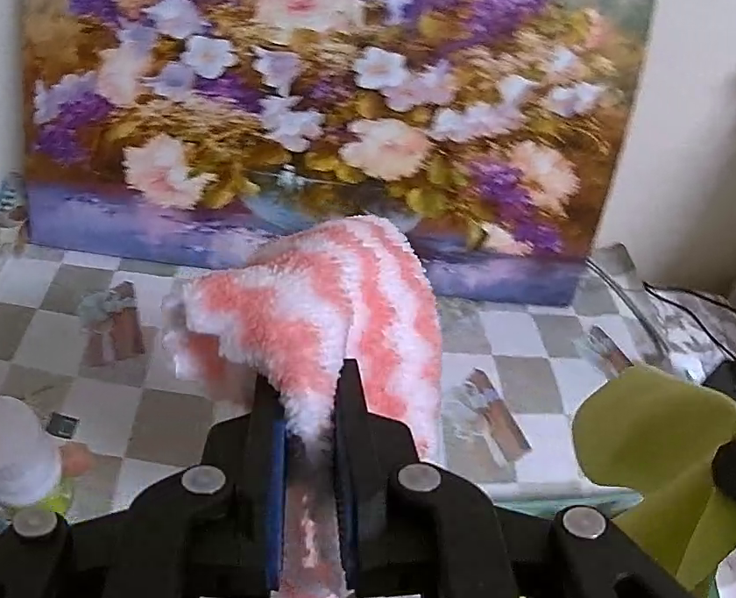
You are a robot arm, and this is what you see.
1. If I'm looking through this camera, how far away is the fluffy pink-and-white striped cloth near x=347, y=311, in millimetres? Return JSON.
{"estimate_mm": 121}
2. Determine whether the white-capped bottle near x=14, y=452 is positioned at a distance of less than 100 mm from the camera. Return JSON.
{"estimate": false}
3. the flower painting near x=321, y=66 further than 900 mm from cam
Return JSON.
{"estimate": false}
4. Tell me the distance between the camera and the checkered tablecloth near x=58, y=329. Answer in millimetres. Return JSON.
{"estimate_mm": 429}
5. Can you tell if point x=643, y=171 is closer to the camera than point x=445, y=525? Return JSON.
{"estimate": false}
